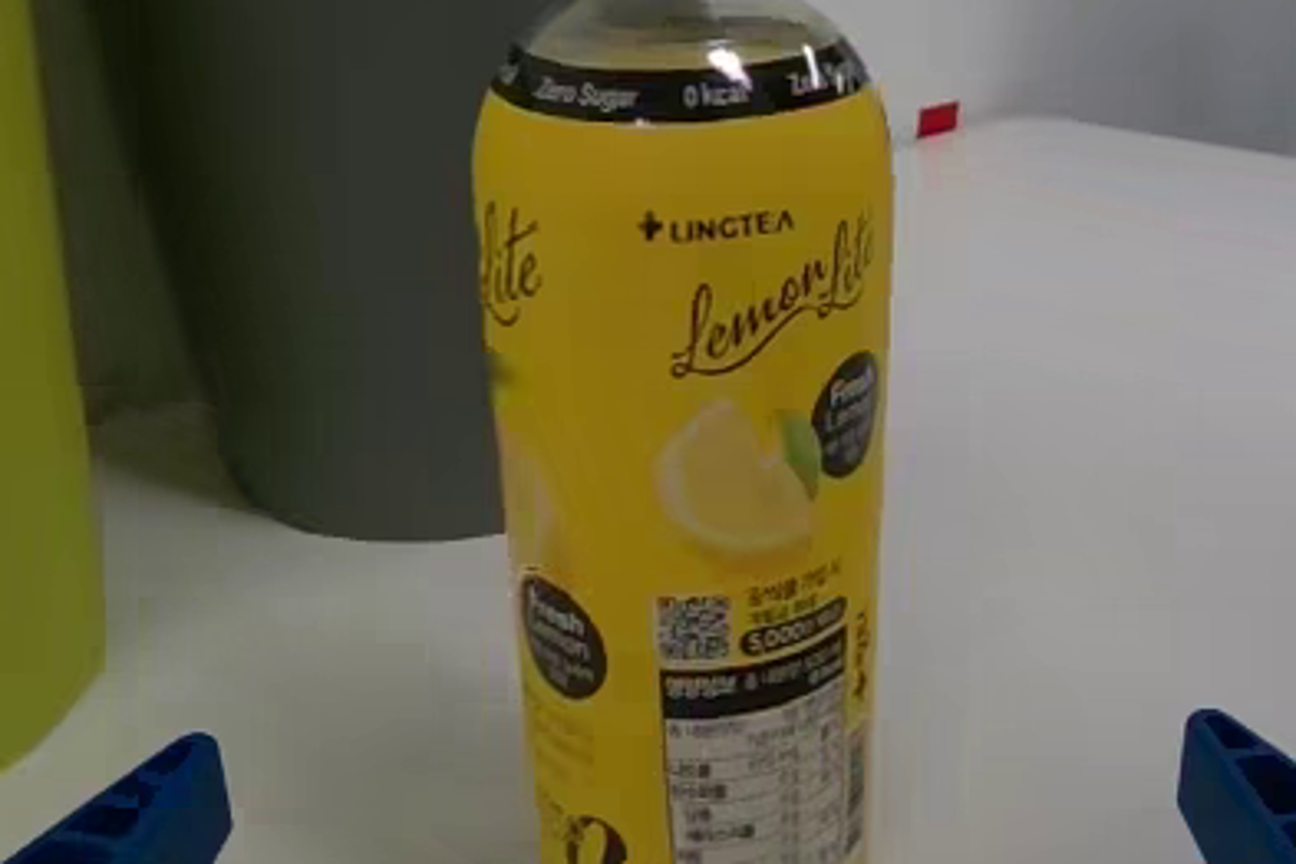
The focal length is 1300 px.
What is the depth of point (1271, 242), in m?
0.64
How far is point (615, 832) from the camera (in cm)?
21.7
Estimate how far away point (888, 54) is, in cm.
77.7
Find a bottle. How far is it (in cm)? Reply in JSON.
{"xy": [684, 222], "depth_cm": 17.0}
